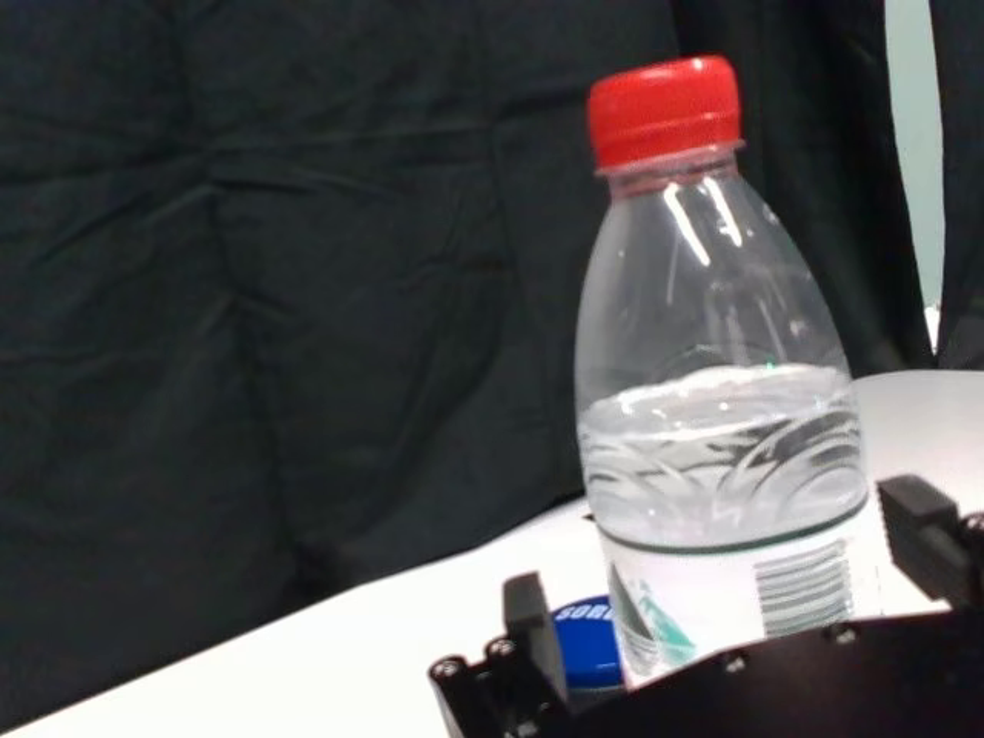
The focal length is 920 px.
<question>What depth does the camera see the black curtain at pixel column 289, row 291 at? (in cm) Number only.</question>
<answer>53.1</answer>
